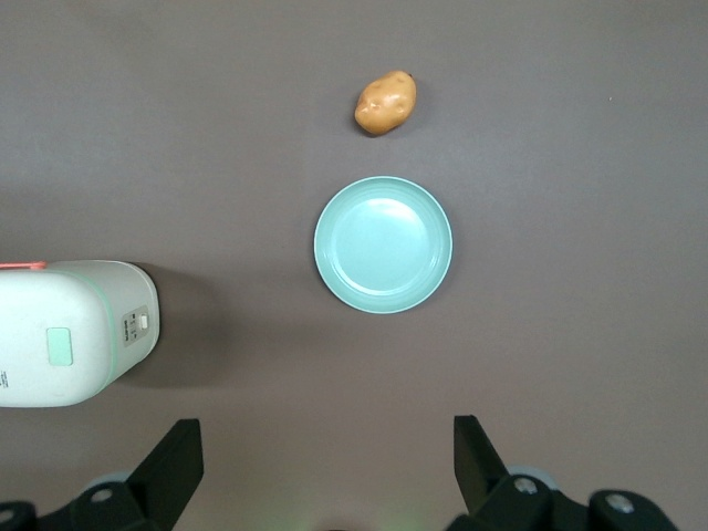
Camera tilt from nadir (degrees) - 7 deg
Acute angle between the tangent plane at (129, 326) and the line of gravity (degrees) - 2 deg
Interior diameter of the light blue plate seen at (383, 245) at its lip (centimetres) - 18.4 cm
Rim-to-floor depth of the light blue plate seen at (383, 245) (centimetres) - 1.5 cm
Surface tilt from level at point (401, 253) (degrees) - 1 deg
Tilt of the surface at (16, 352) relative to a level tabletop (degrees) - 1 deg
